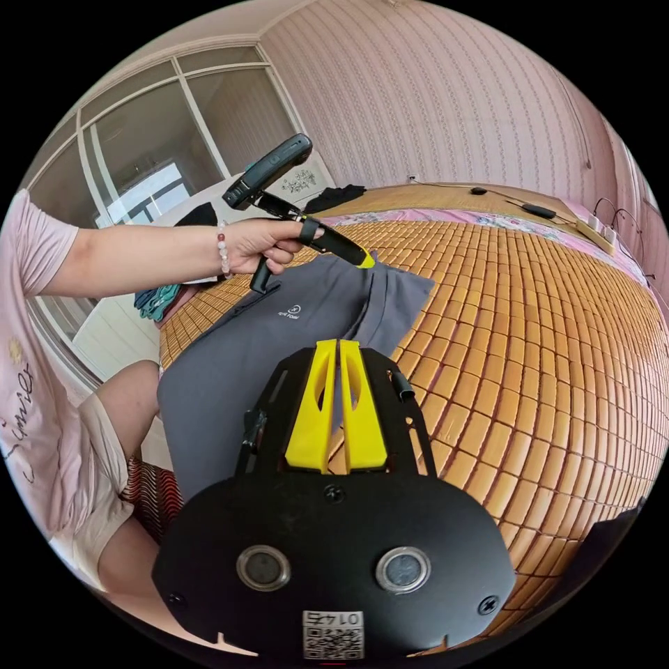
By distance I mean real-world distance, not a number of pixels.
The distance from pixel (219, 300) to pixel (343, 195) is 49.3 inches.
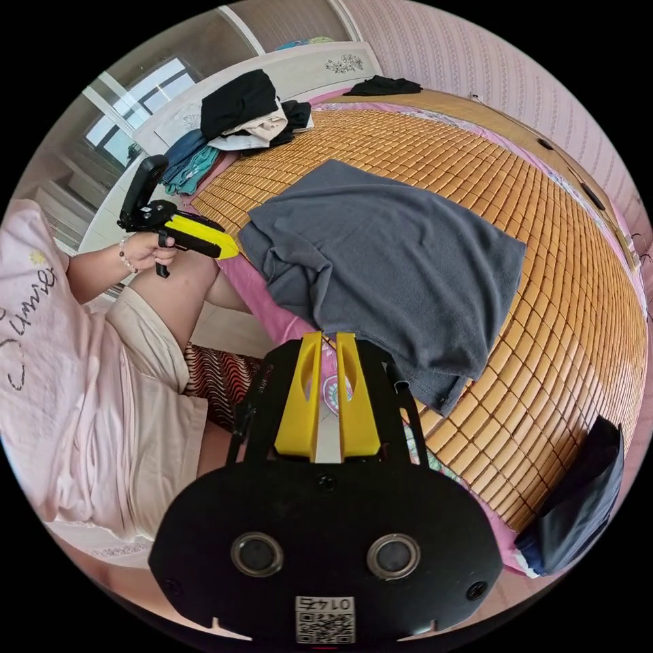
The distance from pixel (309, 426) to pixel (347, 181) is 16.5 inches.
